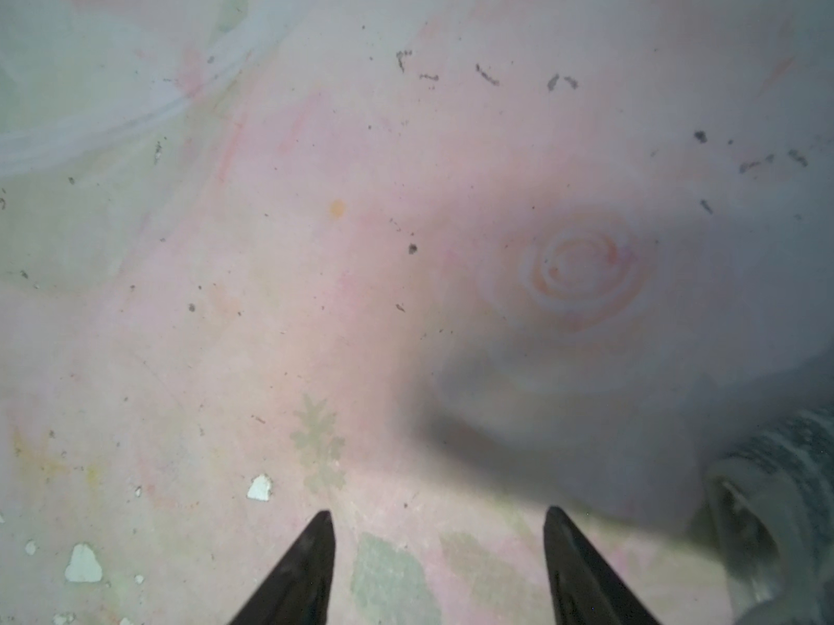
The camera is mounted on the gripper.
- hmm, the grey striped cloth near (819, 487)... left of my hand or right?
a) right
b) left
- a)
